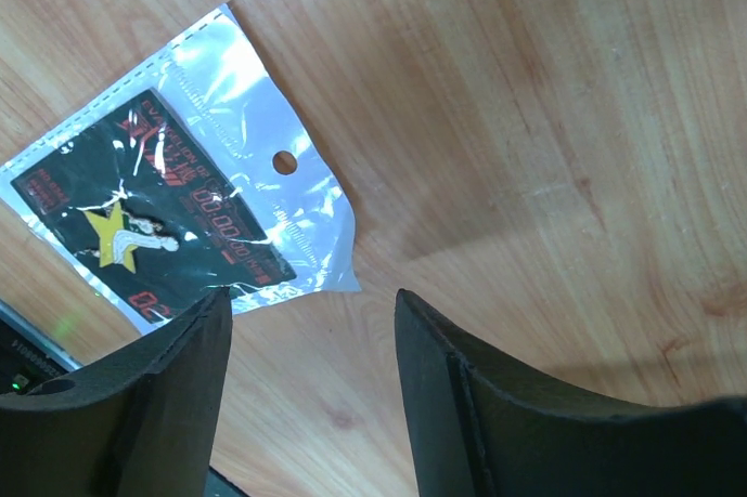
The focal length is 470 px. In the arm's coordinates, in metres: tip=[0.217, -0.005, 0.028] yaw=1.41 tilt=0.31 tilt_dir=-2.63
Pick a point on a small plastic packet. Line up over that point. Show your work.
Small plastic packet: pixel (150, 188)
Going straight down, the gripper lands at: (322, 261)
Gap right in the picture: about -0.060 m
Gap up in the picture: about 0.022 m
Picture right, in the arm's axes = (cos(yaw), sin(yaw)) = (cos(1.41), sin(1.41)) = (0.160, 0.987)
Picture up, in the arm's axes = (-sin(yaw), cos(yaw)) = (-0.987, 0.160)
Move = gap right * picture right + gap up * picture up = -0.060 * (0.160, 0.987) + 0.022 * (-0.987, 0.160) = (-0.031, -0.056) m
New position = tip + move = (0.217, -0.005) + (-0.031, -0.056) = (0.186, -0.061) m
Distance to move = sqrt((-0.031)^2 + (-0.056)^2) = 0.064 m
Lined up to begin with (within 0.02 m)? 0.064 >= 0.02, so no
